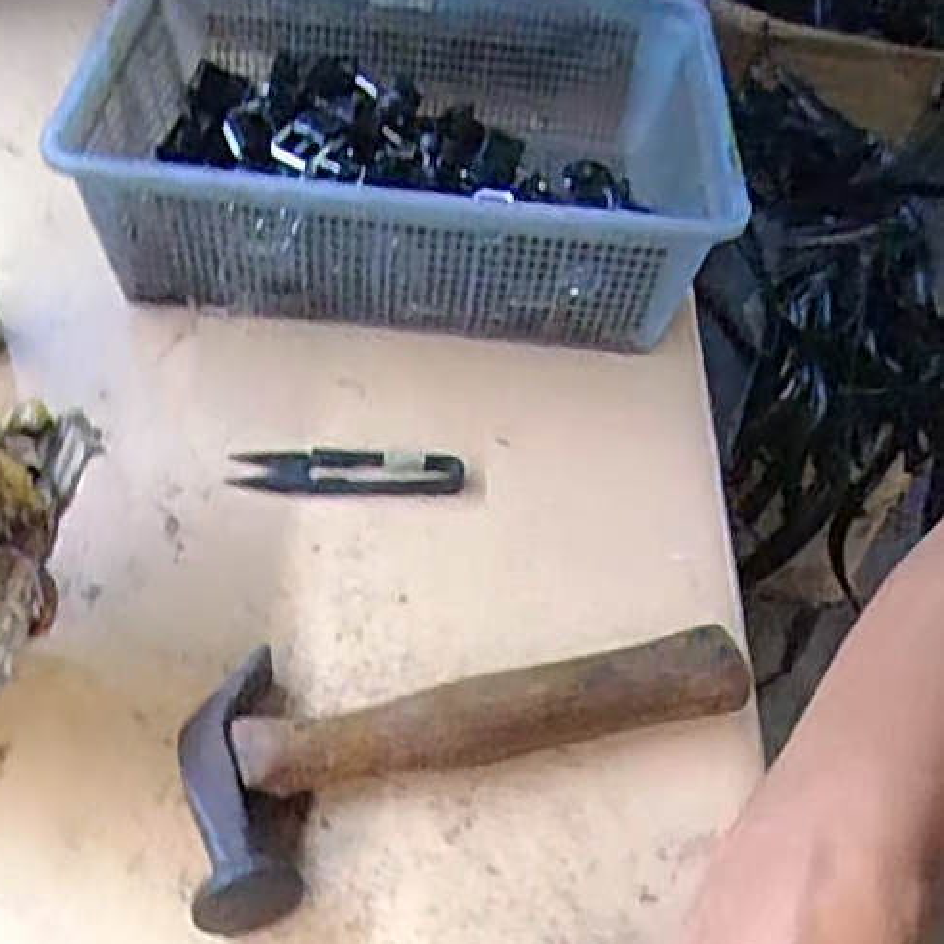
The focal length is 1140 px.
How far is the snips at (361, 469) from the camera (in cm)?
49.0
